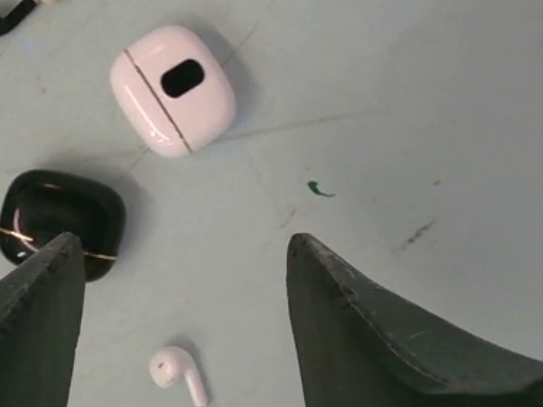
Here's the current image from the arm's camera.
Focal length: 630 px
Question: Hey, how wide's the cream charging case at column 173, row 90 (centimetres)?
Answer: 4.3

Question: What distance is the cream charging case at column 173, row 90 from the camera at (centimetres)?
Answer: 25.7

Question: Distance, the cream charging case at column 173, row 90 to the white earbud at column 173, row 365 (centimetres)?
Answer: 11.5

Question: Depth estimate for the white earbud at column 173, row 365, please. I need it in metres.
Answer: 0.263

